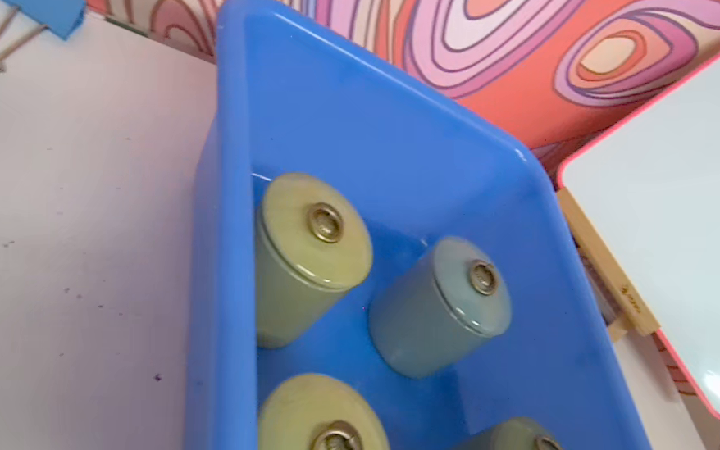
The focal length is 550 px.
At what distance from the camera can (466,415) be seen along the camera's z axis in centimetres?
45.6

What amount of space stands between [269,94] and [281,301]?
0.16 meters

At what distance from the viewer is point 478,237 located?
0.52 meters

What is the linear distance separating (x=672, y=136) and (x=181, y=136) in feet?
1.90

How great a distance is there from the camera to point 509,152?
19.56 inches

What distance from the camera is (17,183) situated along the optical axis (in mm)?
335

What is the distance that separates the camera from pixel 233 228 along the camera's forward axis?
254 millimetres

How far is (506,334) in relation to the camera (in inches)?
18.41

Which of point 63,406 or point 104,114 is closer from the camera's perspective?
point 63,406

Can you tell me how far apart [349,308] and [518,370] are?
0.15 m

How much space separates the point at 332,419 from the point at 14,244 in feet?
0.69

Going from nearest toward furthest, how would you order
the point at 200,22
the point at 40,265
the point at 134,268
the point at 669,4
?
the point at 40,265, the point at 134,268, the point at 200,22, the point at 669,4

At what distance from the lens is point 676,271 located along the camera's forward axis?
66.9 cm

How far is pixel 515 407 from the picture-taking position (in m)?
0.44

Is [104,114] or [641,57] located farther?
[641,57]

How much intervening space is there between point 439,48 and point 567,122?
9.44 inches

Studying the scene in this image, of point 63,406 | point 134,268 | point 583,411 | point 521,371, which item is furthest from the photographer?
point 521,371

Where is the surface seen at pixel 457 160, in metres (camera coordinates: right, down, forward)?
(0.084, -0.050, 0.492)

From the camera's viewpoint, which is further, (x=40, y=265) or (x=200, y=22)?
(x=200, y=22)

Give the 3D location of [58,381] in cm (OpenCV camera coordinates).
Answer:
(-16.3, 8.0, 28.4)

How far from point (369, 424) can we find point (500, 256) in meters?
0.26

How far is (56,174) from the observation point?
1.164 ft

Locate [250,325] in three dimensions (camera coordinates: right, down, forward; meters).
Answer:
(-0.047, 0.041, 0.229)
